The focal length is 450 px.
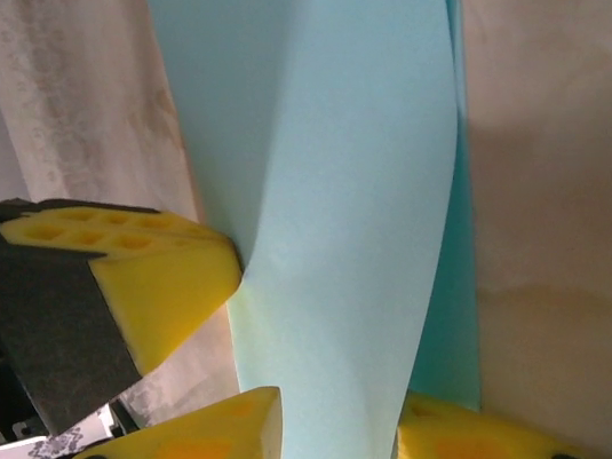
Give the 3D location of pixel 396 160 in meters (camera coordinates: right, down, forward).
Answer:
(0.016, -0.012, 0.078)

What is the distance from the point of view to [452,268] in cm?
7.5

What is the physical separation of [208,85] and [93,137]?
0.471ft

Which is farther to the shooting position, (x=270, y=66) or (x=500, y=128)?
(x=270, y=66)

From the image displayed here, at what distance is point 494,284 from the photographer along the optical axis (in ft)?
0.227

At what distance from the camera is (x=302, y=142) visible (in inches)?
3.86

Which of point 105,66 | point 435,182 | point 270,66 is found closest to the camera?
point 435,182

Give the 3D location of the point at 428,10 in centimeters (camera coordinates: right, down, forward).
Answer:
(1.8, -3.2, 6.5)

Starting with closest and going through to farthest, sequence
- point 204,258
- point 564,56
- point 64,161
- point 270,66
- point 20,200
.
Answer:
1. point 564,56
2. point 270,66
3. point 204,258
4. point 20,200
5. point 64,161

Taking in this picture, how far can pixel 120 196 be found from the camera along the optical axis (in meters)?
0.232

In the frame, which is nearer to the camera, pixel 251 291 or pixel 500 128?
pixel 500 128

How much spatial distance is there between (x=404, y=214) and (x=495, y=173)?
0.020m

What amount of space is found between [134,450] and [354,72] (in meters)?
0.071

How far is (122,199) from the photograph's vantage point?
23.0 centimetres

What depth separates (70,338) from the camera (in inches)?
4.59

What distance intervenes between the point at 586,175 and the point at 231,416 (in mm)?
65

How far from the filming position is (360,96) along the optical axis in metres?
0.080

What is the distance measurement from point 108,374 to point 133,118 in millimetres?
103

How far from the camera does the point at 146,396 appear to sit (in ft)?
1.156

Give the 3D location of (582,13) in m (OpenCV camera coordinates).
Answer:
(0.031, -0.025, 0.050)

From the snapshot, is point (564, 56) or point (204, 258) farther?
point (204, 258)

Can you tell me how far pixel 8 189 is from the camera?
60.1cm

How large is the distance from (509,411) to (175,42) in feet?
0.413
